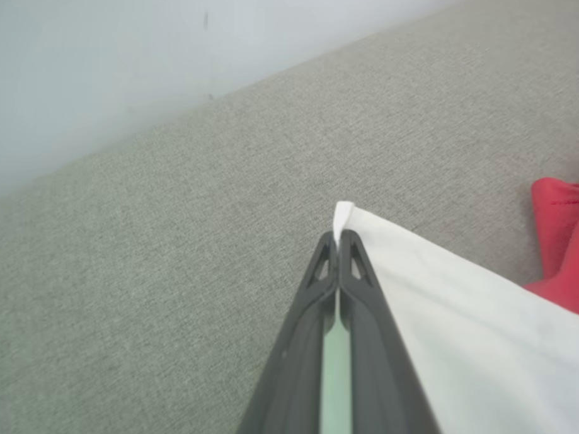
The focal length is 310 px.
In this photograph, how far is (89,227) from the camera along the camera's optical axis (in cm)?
20.7

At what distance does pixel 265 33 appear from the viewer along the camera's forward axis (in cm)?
40.3

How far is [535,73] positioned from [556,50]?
0.053 metres

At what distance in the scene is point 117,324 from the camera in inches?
6.47

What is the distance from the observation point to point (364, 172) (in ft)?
0.644

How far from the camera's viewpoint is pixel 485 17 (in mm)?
302

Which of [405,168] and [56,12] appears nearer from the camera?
[405,168]

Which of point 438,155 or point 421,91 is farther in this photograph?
point 421,91

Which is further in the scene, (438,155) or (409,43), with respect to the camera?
(409,43)

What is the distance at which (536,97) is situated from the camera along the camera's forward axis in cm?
21.7

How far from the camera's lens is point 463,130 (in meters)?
0.207

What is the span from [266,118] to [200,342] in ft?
0.557

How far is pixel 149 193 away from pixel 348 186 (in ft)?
0.432

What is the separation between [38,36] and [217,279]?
0.309 m

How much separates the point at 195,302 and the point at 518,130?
0.243m

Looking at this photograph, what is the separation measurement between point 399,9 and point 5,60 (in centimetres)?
49.8

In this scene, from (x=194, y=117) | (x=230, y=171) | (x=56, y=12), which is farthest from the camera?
(x=56, y=12)

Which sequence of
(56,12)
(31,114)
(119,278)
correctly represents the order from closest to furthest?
1. (119,278)
2. (56,12)
3. (31,114)

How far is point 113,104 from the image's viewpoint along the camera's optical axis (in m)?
0.377

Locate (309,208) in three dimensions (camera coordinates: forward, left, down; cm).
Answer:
(18.7, -1.3, -0.5)

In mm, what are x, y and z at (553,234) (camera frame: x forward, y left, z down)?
(147, -147, 9)

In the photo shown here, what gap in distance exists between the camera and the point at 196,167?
0.737 feet

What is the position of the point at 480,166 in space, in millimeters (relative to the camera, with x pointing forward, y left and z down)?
(187, -127, -34)
